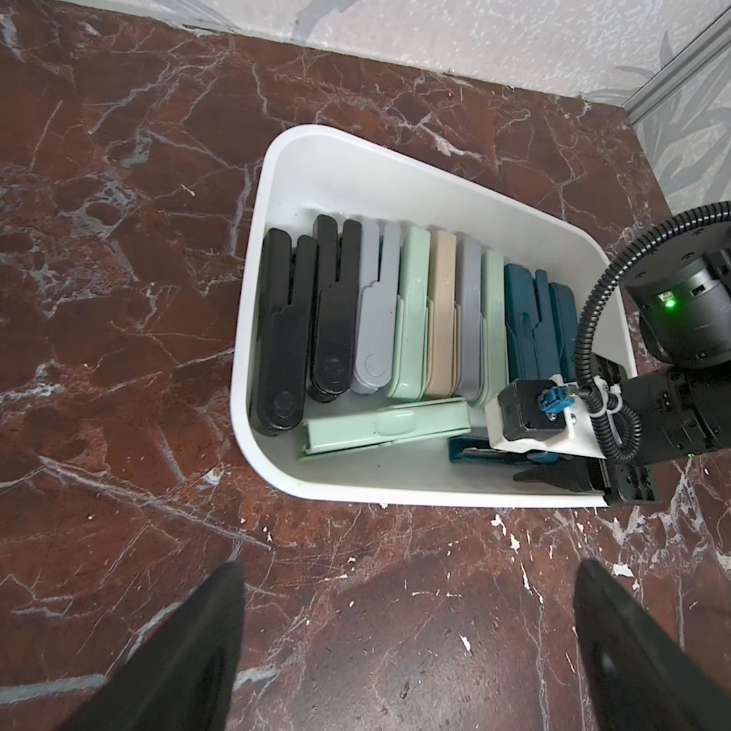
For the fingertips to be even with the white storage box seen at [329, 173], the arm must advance 31.6 cm.
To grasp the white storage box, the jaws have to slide left.
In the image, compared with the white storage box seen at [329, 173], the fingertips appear lower.
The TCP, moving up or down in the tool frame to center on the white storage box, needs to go 3.4 cm up.
